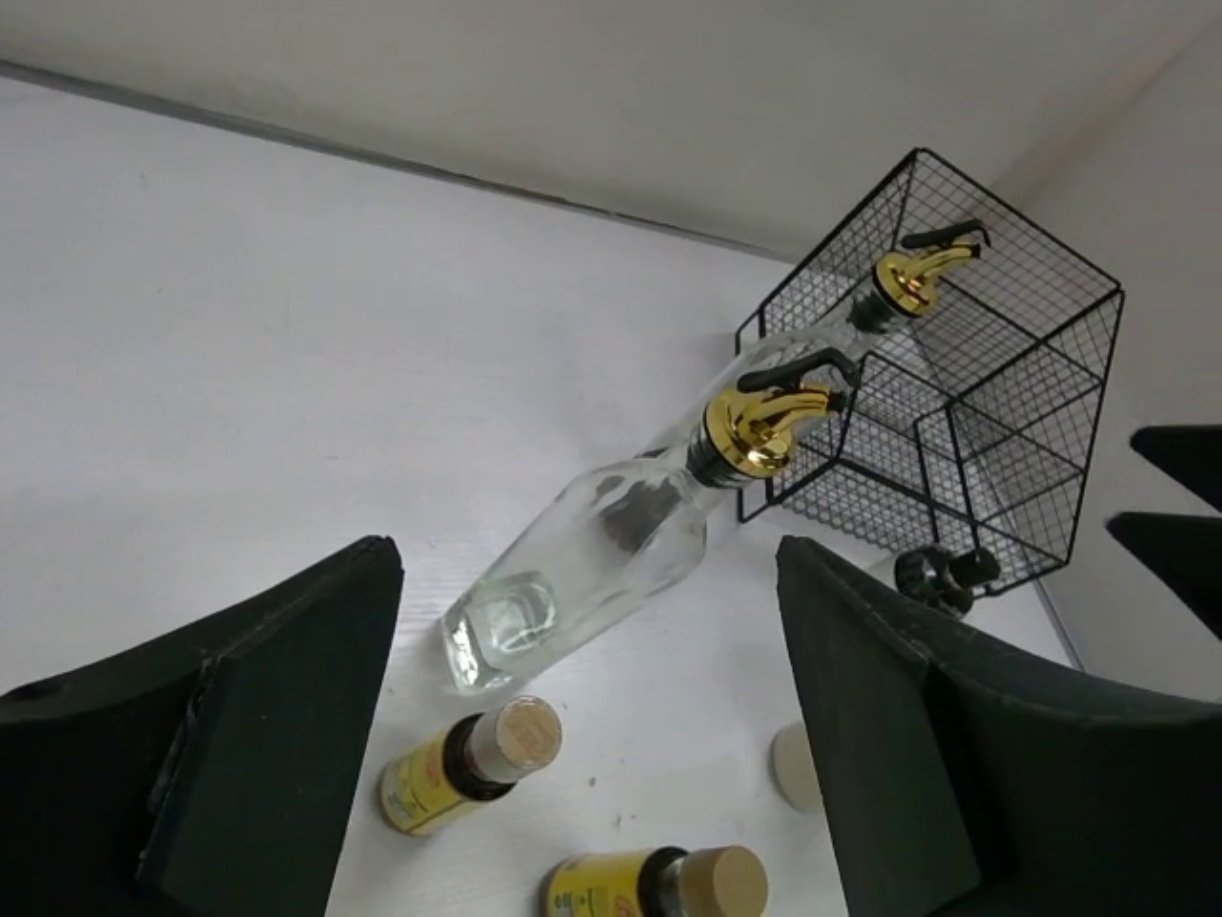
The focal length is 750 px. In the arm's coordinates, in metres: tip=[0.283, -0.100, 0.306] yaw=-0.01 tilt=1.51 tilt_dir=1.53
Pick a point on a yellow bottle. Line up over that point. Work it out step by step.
Yellow bottle: pixel (472, 763)
Where the gripper would land: (317, 808)
Error right in the image ≈ 0.041 m
Error up in the image ≈ 0.002 m
Image right, in the arm's axes = (cos(yaw), sin(yaw)) = (cos(-0.01), sin(-0.01)) = (1.000, -0.010)
Image up, in the arm's axes = (-sin(yaw), cos(yaw)) = (0.010, 1.000)
Move = error right · image right + error up · image up = 0.041 · (1.000, -0.010) + 0.002 · (0.010, 1.000) = (0.041, 0.002) m
New position = tip + move = (0.283, -0.100) + (0.041, 0.002) = (0.324, -0.098) m
Distance to move = √(0.041² + 0.002²) = 0.041 m
Lined up before moving (within 0.02 m)? 0.041 ≥ 0.02, so no
